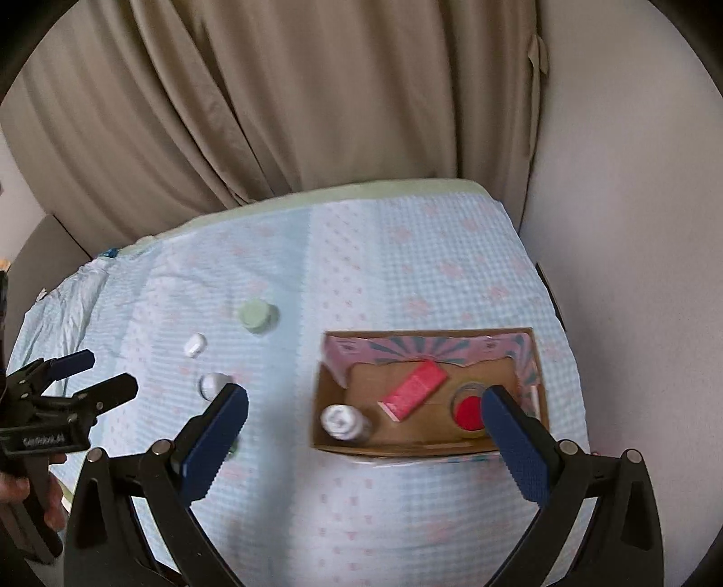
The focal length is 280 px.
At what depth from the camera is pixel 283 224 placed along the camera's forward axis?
2.298 ft

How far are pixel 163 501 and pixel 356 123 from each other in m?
0.790

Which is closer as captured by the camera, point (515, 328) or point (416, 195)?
point (515, 328)

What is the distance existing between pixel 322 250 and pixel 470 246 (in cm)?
33.1

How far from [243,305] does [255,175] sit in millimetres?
543

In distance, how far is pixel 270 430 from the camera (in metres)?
0.421

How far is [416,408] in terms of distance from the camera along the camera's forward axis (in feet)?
1.271

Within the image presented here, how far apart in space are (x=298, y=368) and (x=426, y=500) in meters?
0.308

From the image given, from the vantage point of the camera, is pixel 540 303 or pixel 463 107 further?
pixel 463 107

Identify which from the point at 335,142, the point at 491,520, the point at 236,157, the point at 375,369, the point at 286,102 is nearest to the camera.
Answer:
the point at 491,520

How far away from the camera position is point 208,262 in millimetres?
680

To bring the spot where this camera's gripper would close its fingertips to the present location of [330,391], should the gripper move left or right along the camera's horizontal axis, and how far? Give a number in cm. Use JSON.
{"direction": "left", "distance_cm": 4.5}

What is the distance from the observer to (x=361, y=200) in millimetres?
693

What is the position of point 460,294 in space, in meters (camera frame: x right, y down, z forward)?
(0.186, -0.032, 0.498)

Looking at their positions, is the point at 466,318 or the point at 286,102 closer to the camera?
the point at 466,318

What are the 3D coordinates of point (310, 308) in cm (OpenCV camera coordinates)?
(-9.9, -0.6, 54.1)

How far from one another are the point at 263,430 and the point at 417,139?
2.627 ft

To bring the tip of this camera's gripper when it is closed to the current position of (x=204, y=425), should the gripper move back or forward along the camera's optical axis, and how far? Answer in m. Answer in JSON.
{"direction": "back", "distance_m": 0.054}

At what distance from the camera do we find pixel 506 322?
45.3 centimetres

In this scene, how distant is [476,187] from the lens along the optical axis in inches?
26.87

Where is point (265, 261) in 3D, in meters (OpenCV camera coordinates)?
(-0.231, -0.121, 0.636)

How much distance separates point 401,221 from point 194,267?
579 mm

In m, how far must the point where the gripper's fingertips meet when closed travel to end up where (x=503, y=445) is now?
0.070

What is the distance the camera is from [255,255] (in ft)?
2.148

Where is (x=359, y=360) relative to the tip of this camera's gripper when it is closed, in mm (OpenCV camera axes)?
(-4, 42, 312)

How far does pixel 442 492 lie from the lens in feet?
1.058

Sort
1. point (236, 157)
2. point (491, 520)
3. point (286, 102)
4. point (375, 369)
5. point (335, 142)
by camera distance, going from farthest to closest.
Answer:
point (236, 157) > point (335, 142) > point (286, 102) > point (375, 369) > point (491, 520)
